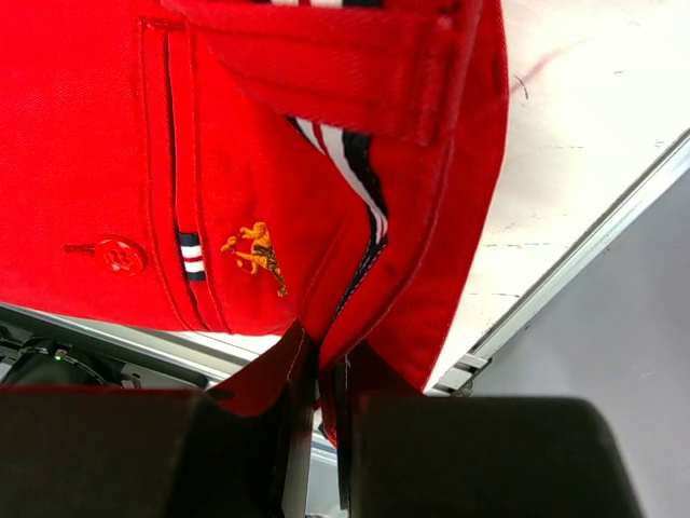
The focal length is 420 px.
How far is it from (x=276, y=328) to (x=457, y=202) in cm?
9.0

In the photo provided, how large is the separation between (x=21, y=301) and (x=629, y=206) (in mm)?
258

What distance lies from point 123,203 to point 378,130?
0.108 metres

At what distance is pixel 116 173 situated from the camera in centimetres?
14.7

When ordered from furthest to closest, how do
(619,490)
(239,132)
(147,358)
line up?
(147,358)
(239,132)
(619,490)

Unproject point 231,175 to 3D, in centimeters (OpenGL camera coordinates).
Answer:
(-3.8, 3.0, -14.1)

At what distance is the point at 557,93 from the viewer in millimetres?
129

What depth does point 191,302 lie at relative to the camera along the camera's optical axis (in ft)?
0.566

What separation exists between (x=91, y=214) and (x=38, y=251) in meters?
0.034

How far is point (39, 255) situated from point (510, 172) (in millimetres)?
187

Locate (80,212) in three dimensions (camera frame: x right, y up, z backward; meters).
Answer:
(-0.100, 0.020, -0.157)

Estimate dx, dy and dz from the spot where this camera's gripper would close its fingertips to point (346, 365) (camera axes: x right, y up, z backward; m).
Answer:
(0.007, -0.005, 0.058)

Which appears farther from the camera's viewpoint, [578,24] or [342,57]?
[578,24]

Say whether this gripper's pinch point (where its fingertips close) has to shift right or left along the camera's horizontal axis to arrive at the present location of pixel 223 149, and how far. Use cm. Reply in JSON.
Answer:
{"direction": "left", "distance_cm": 3.3}

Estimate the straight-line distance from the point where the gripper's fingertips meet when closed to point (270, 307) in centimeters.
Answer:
3.0

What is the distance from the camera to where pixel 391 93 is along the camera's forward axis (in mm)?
86

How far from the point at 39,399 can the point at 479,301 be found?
0.611 feet

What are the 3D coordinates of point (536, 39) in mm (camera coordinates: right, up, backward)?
(55, 65, -120)

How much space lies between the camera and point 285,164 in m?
0.133

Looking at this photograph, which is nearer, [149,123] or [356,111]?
[356,111]

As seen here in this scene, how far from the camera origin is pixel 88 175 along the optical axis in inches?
5.87

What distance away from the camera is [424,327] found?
5.43 inches

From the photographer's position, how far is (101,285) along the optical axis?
175mm

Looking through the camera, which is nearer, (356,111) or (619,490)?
(619,490)

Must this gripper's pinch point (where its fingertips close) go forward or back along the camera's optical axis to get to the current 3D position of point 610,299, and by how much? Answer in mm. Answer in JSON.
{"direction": "forward", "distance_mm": 28}

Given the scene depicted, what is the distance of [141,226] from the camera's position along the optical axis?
0.513ft

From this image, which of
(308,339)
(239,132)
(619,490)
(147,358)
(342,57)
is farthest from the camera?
(147,358)
